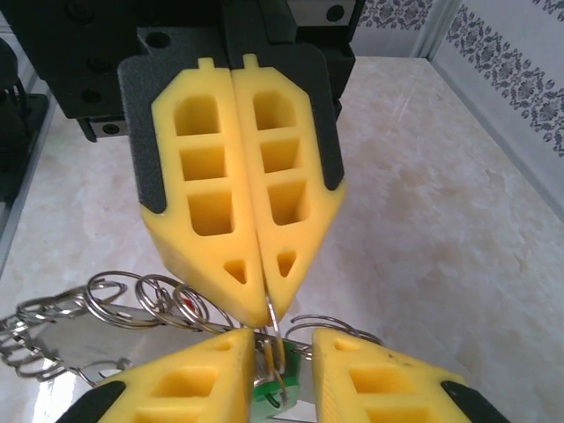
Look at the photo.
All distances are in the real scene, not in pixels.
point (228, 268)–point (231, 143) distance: 3.0 cm.
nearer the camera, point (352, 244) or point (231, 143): Point (231, 143).
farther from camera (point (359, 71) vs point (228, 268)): Point (359, 71).
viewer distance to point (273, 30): 8.9 cm.
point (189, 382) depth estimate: 7.2 cm.
